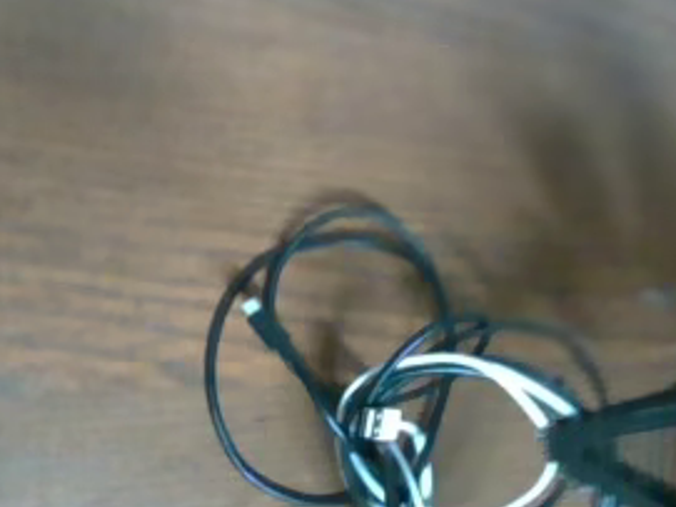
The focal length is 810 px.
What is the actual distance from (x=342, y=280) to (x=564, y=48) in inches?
9.00

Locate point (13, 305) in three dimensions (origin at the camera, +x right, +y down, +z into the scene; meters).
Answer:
(-0.137, 0.023, 0.343)

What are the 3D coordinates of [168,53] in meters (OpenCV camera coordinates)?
(-0.081, -0.094, 0.400)

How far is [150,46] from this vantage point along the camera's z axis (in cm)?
39.6

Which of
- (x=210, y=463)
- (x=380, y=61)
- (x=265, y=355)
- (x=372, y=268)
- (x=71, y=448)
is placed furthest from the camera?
(x=380, y=61)

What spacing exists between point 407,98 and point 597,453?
22.8 centimetres

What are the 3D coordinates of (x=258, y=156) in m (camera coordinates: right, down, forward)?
(-0.040, -0.047, 0.411)

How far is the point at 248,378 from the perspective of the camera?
1.254ft

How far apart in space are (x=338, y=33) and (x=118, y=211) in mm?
159

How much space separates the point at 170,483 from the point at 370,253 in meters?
0.155

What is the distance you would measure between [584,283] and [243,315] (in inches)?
8.75

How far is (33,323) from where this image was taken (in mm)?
345

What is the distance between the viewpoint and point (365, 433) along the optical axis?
368 millimetres

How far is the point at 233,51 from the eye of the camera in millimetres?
416

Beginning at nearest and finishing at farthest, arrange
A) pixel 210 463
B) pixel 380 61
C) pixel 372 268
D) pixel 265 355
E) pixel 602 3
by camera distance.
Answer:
1. pixel 210 463
2. pixel 265 355
3. pixel 372 268
4. pixel 380 61
5. pixel 602 3

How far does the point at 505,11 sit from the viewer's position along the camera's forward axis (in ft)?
1.665

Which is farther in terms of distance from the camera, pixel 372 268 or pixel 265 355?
pixel 372 268

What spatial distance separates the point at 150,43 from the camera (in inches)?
15.62

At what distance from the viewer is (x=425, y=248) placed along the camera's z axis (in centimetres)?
44.4

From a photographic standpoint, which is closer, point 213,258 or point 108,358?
point 108,358

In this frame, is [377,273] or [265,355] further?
[377,273]

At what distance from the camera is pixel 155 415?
14.12 inches

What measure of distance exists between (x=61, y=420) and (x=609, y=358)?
321 millimetres
